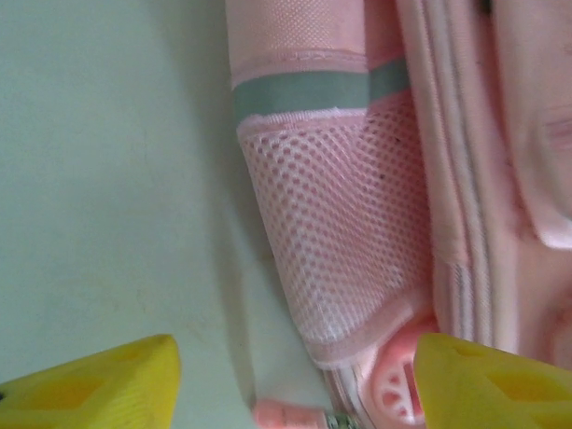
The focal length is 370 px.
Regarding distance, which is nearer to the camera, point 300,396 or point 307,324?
point 307,324

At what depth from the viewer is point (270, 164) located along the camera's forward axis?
10.5 cm

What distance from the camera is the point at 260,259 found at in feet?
0.457

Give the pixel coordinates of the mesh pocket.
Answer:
(345, 255)

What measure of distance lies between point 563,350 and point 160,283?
13.4cm

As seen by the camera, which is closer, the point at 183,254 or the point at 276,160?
the point at 276,160

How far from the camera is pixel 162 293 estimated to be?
0.414 ft

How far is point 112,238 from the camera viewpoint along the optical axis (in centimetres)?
11.9

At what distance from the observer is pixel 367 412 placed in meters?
0.128

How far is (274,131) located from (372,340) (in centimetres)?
7.7

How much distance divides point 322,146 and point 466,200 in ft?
0.147

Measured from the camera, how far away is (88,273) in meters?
0.117

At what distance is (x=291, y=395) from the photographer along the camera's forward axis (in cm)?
14.7

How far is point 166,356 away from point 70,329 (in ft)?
0.177

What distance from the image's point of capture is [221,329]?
0.135 metres

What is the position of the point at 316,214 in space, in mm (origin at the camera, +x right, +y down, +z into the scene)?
(9, 0, 109)

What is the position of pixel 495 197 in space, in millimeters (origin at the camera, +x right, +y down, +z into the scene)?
(62, -5, 107)

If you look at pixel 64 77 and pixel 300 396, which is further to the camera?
pixel 300 396
